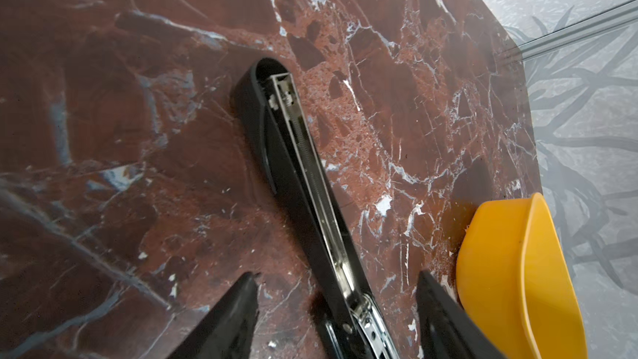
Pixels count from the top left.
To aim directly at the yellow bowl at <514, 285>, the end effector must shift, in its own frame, down.
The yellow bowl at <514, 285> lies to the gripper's right.
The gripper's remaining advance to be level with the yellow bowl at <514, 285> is 8 centimetres.
